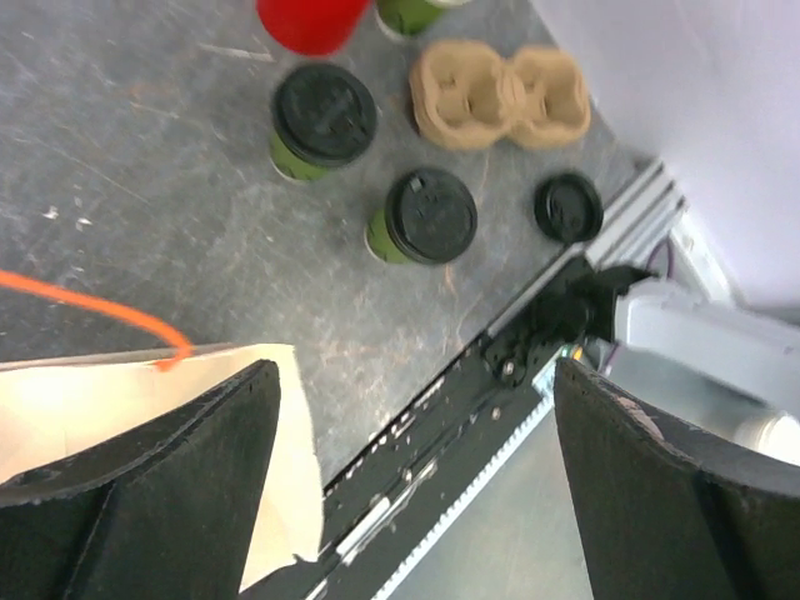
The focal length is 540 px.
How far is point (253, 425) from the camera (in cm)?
12.5
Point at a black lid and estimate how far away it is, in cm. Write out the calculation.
Location: (321, 99)
Edge pixels: (284, 81), (366, 149)
Size in pixels = √((366 − 284)² + (149 − 81)²) = 107 px
Actual size ≈ 8.4 cm
Depth = focal length × actual size ÷ size in pixels = 540 × 8.4 ÷ 107 = 42.4 cm
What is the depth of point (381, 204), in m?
0.589
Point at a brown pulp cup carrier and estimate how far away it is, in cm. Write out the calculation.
Location: (465, 86)
Edge pixels: (466, 40), (466, 149)
Size in pixels = 149 − 40 = 109 px
Actual size ≈ 11.6 cm
Depth = focal length × actual size ÷ size in pixels = 540 × 11.6 ÷ 109 = 57.5 cm
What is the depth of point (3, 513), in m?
0.051
